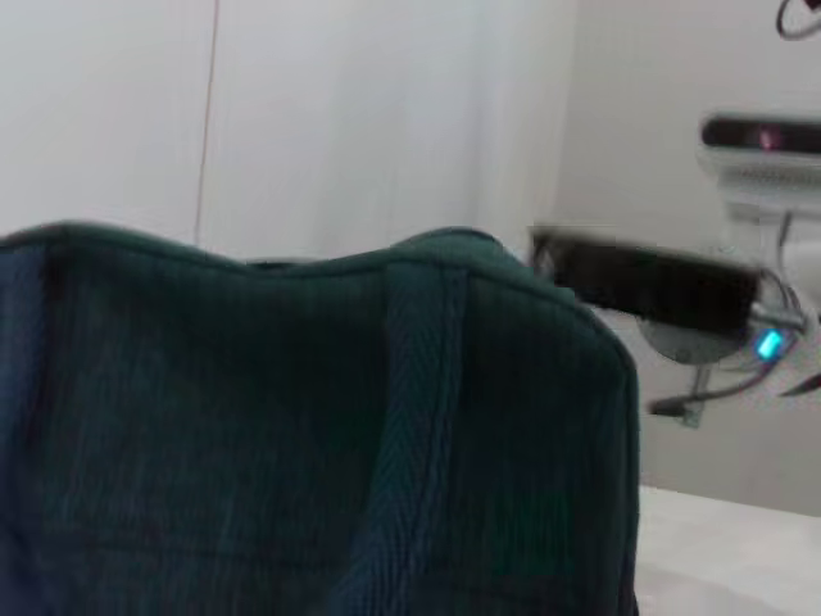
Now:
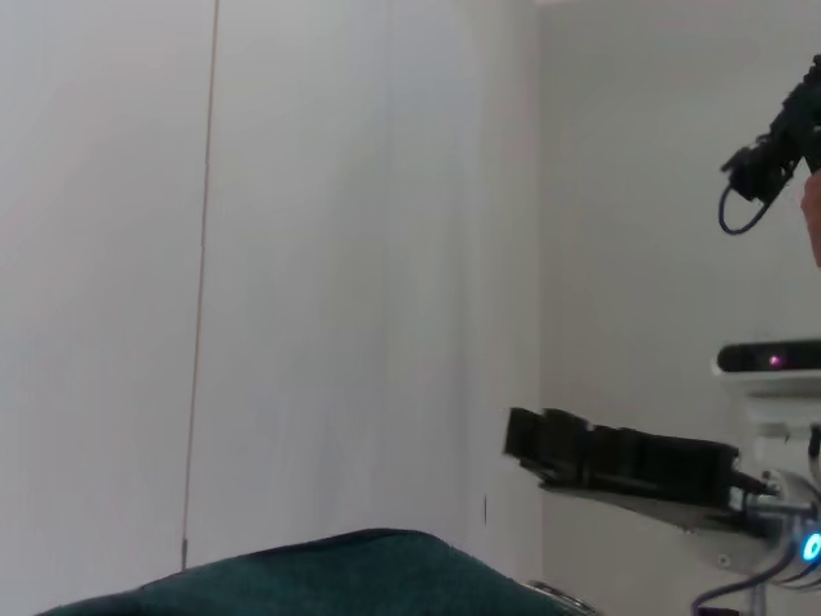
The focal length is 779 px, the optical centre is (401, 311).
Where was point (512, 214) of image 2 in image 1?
[546, 26]
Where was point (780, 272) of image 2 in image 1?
[816, 109]
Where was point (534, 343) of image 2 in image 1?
[554, 167]
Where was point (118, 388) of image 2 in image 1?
[132, 145]
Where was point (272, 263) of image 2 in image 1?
[289, 41]
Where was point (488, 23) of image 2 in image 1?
out of view
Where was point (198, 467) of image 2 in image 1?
[210, 236]
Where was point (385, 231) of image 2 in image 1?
[409, 24]
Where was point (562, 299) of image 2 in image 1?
[588, 124]
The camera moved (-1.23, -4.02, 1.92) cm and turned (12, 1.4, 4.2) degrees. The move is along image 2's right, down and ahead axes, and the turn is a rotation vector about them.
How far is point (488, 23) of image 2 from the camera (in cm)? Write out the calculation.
In image 1: out of view, so can't triangulate
Depth by eye ≈ 145.3 cm
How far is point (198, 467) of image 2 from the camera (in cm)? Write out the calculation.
In image 1: (210, 236)
Lens distortion: small
Corrected for the turn = (210, 236) rotated by (-12, -1.4, -4.2) degrees = (190, 415)
Parallax in y = 415 − 467 = -52 px
Pixels from centre = 415 − 311 = 104 px
Depth = (focal length × move down − pixels from centre × move ahead) / parallax = (779 × (-4.02) − 104 × 1.92) / (-52) = (-3131.58 − 199.68) / (-52) = -3331.26 / (-52) = 64.1 cm
